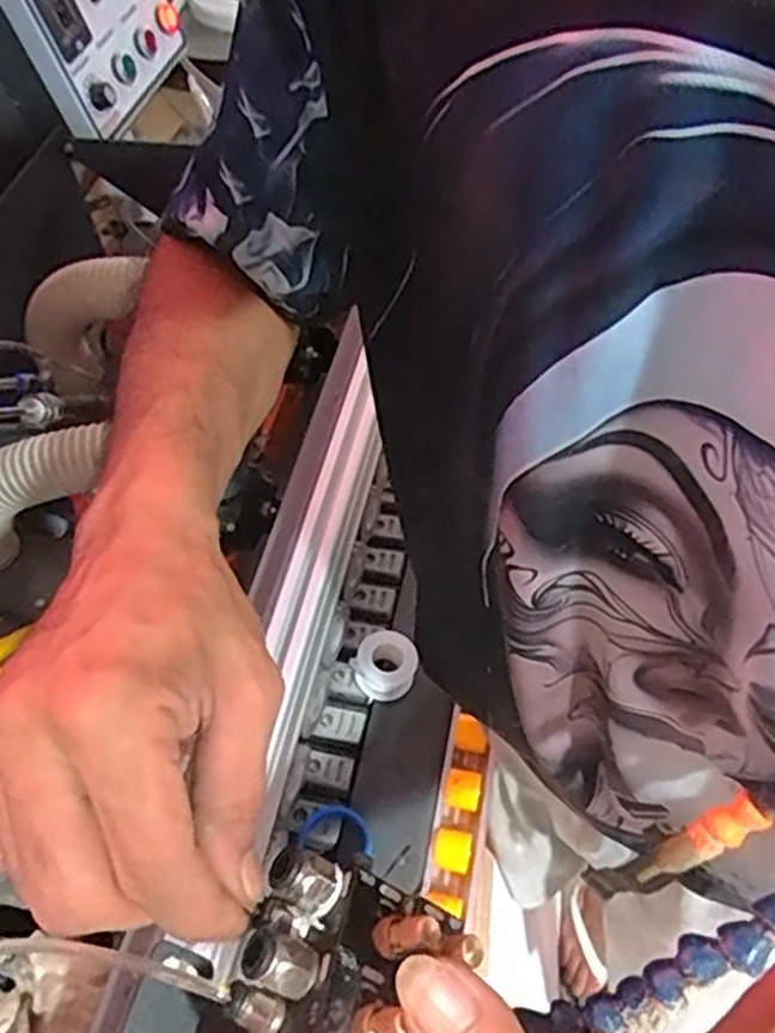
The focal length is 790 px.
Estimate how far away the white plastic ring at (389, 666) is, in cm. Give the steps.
Edge pixels: (384, 629), (384, 703)
Actual size ≈ 6.0 cm
Size in the image = 703 - 629 = 74 px
Distance = focal length · actual size / size in the image = 790 · 6.0 / 74 = 64.1 cm
